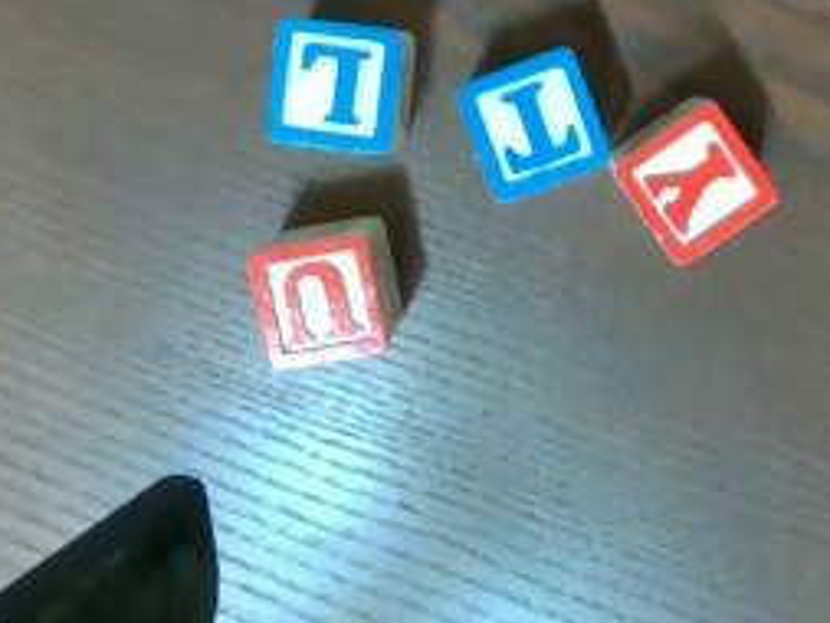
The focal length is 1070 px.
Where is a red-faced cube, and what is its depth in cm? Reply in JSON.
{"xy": [326, 267], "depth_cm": 26.1}
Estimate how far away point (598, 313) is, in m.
0.292
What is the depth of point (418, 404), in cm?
29.5
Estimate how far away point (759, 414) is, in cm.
29.5
